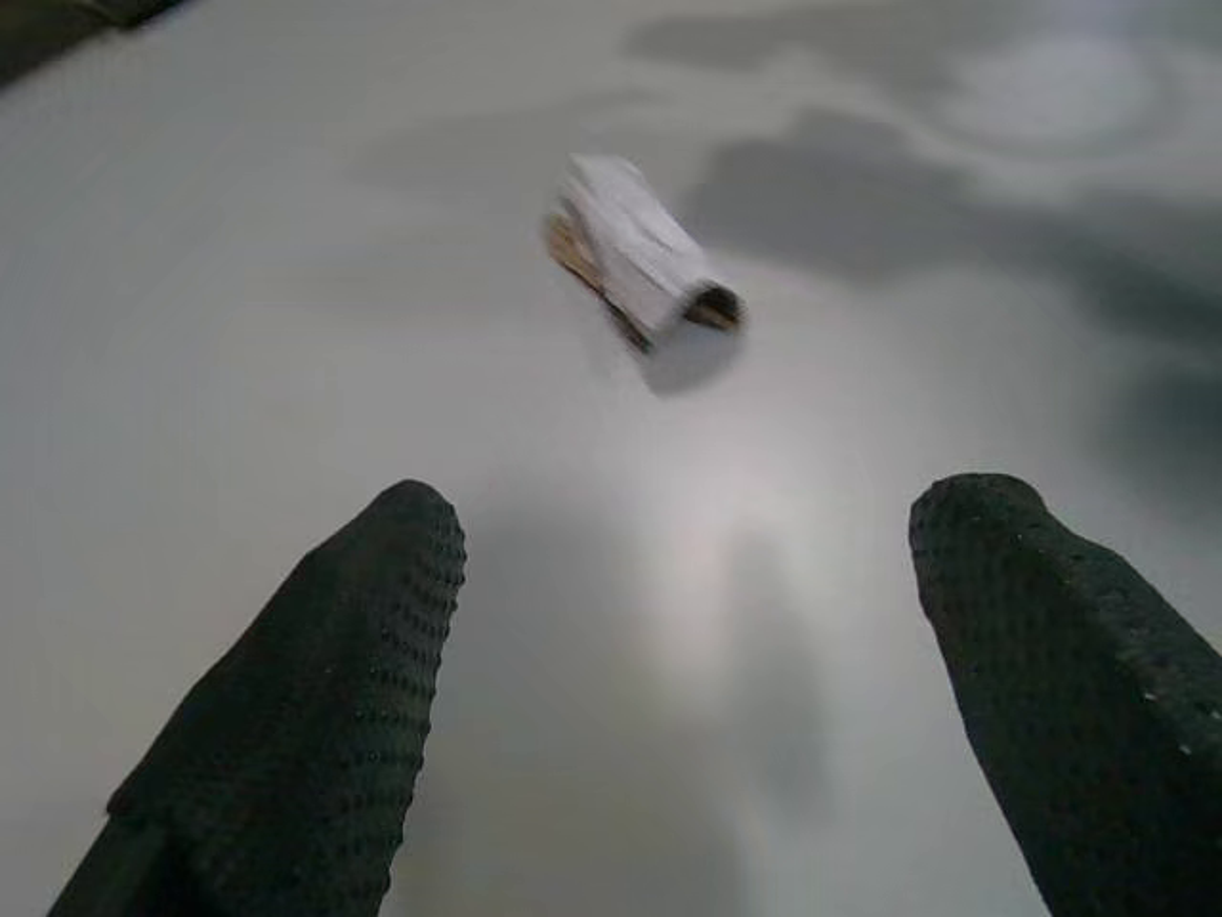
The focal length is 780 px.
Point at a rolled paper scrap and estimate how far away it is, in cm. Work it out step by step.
Pixel: (638, 253)
Opposite edges: (594, 291), (678, 224)
Size in pixels = √((678 − 594)² + (291 − 224)²) = 107 px
Physical size ≈ 3.6 cm
Depth = focal length × physical size ÷ size in pixels = 780 × 3.6 ÷ 107 = 26.2 cm
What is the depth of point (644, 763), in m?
0.175
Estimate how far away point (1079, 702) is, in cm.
6.7
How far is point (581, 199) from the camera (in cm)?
27.7
